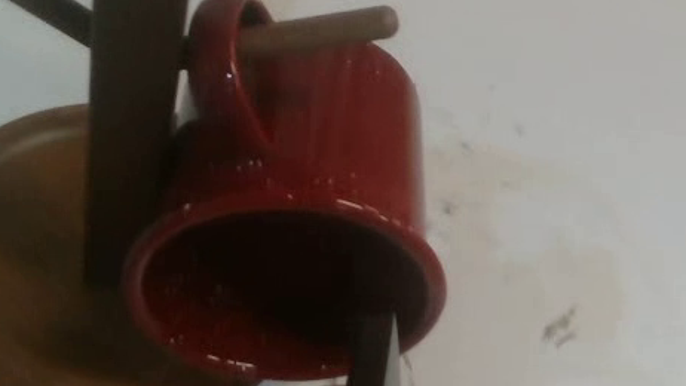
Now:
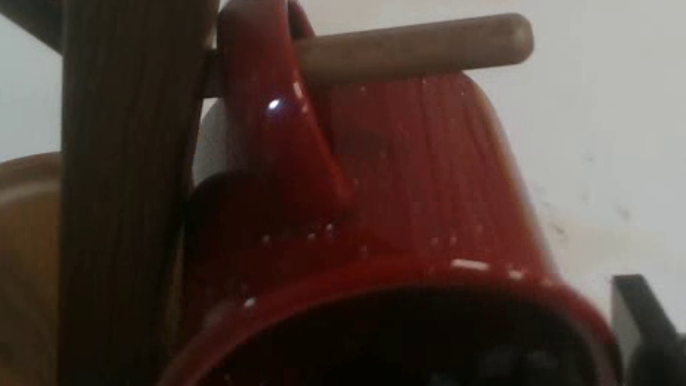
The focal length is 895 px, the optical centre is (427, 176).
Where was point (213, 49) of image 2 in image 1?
[186, 37]
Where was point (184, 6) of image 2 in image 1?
[167, 14]
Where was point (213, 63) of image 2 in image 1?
[186, 46]
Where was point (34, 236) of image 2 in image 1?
[50, 173]
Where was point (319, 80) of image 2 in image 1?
[259, 57]
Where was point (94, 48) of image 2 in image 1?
[109, 43]
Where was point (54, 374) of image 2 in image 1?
[78, 273]
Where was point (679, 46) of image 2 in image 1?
out of view
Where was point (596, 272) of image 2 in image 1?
[495, 179]
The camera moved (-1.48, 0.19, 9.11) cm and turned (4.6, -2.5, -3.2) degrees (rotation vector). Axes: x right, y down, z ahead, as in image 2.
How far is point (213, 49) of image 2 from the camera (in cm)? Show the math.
In image 1: (186, 37)
Lens distortion: small
With the camera's turn undone = (186, 37) rotated by (-4.6, 2.5, 3.2) degrees = (235, 99)
Parallax in y = 99 - 49 = 50 px
Pixels from centre = 99 - 176 = -77 px
Depth = (focal length × move down - pixels from centre × move ahead) / parallax = (895 × 0.19 - (-77) × 9.11) / 50 = (170.05 - (-701.47)) / 50 = 871.52 / 50 = 17.4 cm
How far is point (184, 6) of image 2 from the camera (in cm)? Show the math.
In image 1: (167, 14)
Lens distortion: small
With the camera's turn undone = (167, 14) rotated by (-4.6, 2.5, 3.2) degrees = (219, 76)
Parallax in y = 76 - 6 = 70 px
Pixels from centre = 76 - 176 = -100 px
Depth = (focal length × move down - pixels from centre × move ahead) / parallax = (895 × 0.19 - (-100) × 9.11) / 70 = (170.05 - (-911)) / 70 = 1081.05 / 70 = 15.4 cm
